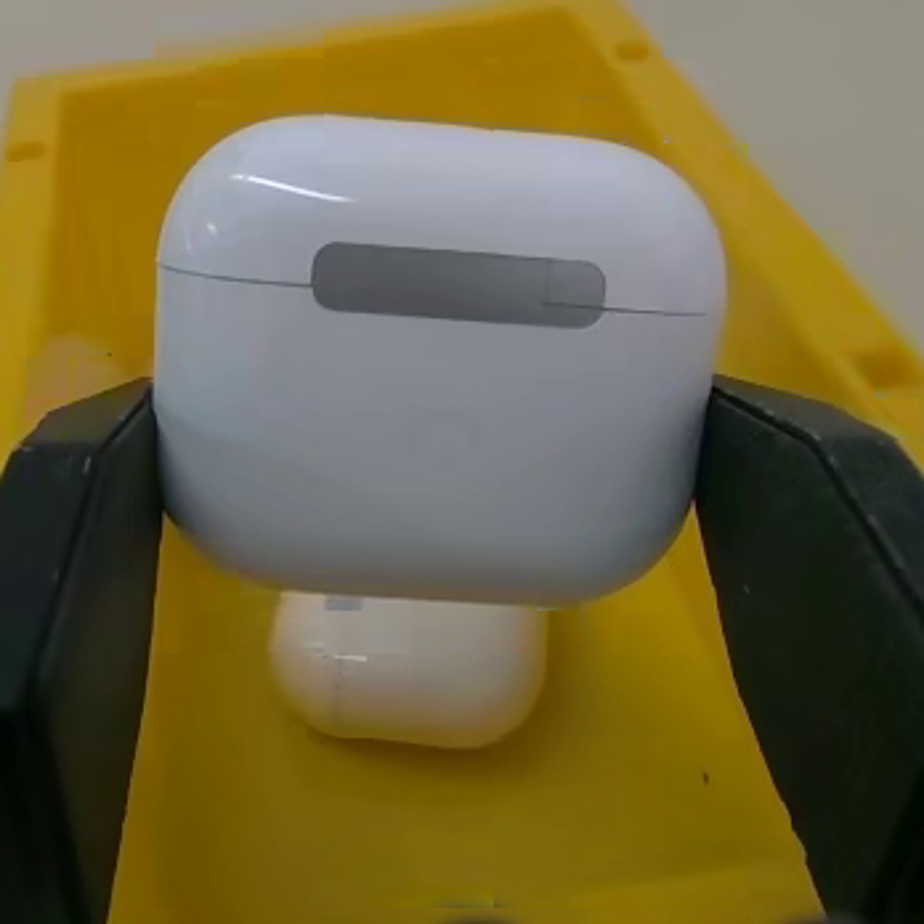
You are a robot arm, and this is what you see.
Prompt: width of the white case?
1. 4.7 cm
2. 8.8 cm
Response: 1

Prompt: As seen in the photo, which lies farther from the camera: the bin or the white case?
1. the bin
2. the white case
Response: 1

